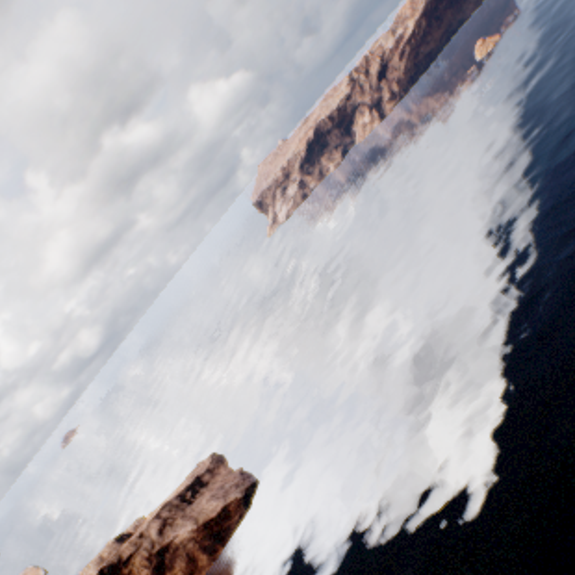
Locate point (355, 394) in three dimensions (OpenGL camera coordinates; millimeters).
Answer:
(8265, -13018, -69557)

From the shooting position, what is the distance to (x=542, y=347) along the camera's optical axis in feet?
156

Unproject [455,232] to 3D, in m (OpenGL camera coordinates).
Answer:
(22.31, 6.61, -79.50)

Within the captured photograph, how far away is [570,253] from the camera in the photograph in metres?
54.1

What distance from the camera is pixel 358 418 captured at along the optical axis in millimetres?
64494

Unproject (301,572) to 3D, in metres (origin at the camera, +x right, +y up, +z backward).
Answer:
(1.35, -26.80, -51.91)

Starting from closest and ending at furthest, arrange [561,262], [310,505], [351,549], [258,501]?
[351,549] → [561,262] → [310,505] → [258,501]

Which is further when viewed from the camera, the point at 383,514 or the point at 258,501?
the point at 258,501

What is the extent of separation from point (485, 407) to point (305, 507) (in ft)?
76.5

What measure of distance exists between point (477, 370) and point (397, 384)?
11.8 meters

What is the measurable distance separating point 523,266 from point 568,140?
21.2 m

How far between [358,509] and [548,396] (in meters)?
20.0

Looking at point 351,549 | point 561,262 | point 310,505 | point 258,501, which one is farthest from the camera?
point 258,501

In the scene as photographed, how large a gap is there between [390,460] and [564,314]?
1995cm

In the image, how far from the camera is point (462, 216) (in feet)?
267

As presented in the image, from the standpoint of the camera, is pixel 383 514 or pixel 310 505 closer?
pixel 383 514

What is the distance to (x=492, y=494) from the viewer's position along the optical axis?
131 feet

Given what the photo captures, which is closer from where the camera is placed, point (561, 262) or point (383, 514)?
point (383, 514)

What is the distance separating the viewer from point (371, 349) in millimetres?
74731

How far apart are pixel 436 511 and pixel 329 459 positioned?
2131 cm

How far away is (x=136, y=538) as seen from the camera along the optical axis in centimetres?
7272

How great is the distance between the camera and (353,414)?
66188 millimetres

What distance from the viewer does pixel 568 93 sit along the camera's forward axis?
267 ft
